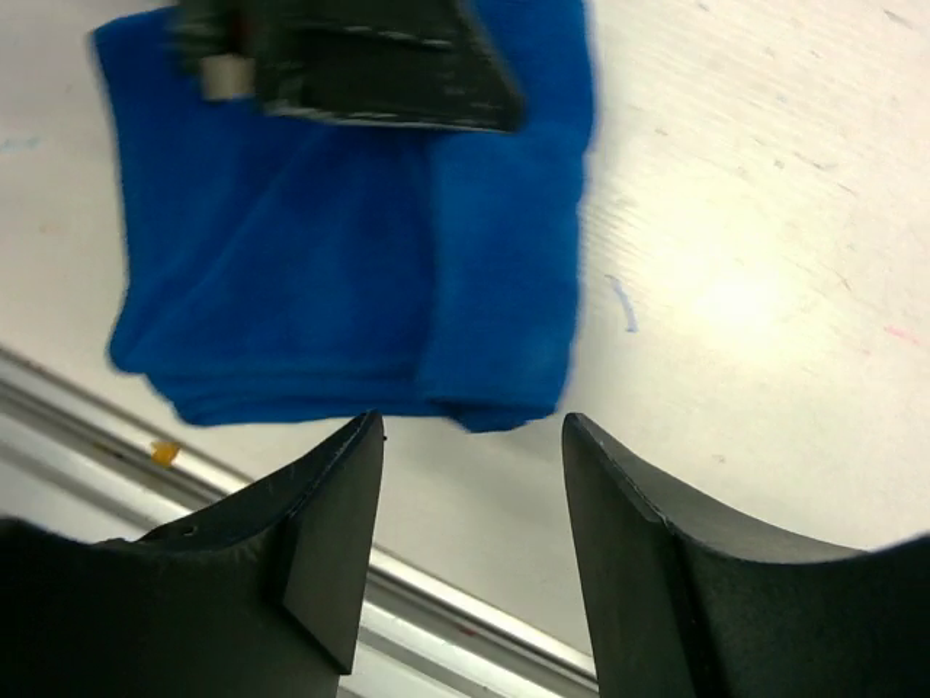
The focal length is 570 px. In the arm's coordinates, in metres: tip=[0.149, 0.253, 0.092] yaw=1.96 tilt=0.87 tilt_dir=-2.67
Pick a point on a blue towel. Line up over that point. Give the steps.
Blue towel: at (324, 269)
Going straight down, the gripper lands at: (480, 414)
Offset right in the image ≈ -0.058 m
Offset up in the image ≈ 0.049 m
Image right, in the arm's axes = (cos(yaw), sin(yaw)) = (cos(1.96), sin(1.96)) = (-0.379, 0.925)
Image up, in the arm's axes = (-sin(yaw), cos(yaw)) = (-0.925, -0.379)
Move = offset right × image right + offset up × image up = -0.058 × (-0.379, 0.925) + 0.049 × (-0.925, -0.379) = (-0.023, -0.072) m
Goal = tip + move = (0.149, 0.253) + (-0.023, -0.072) = (0.126, 0.181) m
Distance to move = √((-0.023)² + (-0.072)²) = 0.076 m
Lined up to begin with (within 0.02 m)? 0.076 ≥ 0.02, so no
